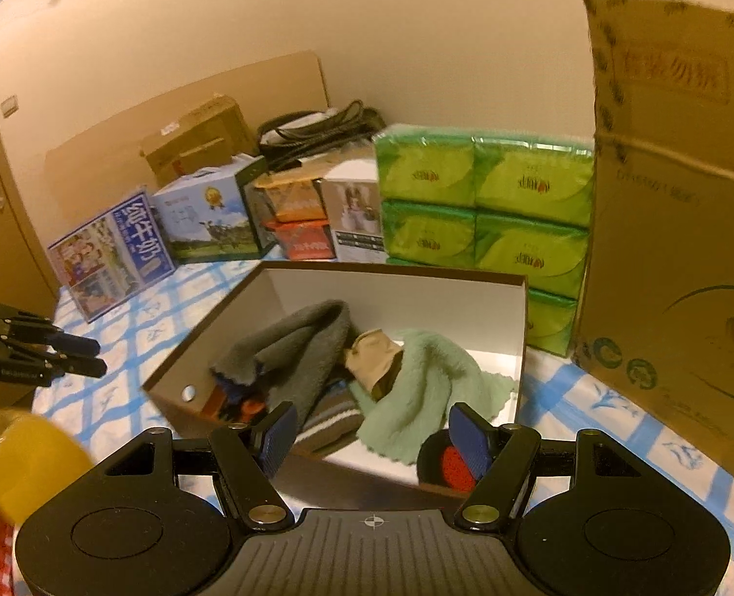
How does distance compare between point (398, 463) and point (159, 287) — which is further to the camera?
point (159, 287)

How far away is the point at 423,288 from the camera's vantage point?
15.98 inches

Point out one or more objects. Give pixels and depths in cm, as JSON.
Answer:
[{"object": "open brown box", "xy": [209, 326], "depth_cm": 39.9}, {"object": "grey towel", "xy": [297, 351], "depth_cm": 39.6}, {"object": "mint green towel", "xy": [423, 380], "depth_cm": 34.7}, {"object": "big cardboard carton", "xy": [676, 229], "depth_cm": 20.9}, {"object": "beige cloth", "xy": [375, 358], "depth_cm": 37.8}]

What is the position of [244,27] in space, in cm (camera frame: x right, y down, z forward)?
(-56.7, -126.3, 127.0)

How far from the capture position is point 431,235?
1.445 feet

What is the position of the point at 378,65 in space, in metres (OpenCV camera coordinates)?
(0.040, -0.899, 1.197)

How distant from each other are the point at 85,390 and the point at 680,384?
0.862 m

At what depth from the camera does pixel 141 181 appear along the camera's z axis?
128.2cm

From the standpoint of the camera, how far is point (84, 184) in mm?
1150

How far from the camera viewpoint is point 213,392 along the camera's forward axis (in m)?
0.406

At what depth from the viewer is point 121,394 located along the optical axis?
479 millimetres

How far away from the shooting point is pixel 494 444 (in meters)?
0.089

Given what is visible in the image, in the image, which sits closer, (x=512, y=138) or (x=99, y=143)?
(x=512, y=138)

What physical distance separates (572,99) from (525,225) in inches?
23.98

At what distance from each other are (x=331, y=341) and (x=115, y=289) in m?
0.662

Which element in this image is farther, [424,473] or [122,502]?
[424,473]

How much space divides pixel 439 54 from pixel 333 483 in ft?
3.842

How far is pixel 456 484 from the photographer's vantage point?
0.288m
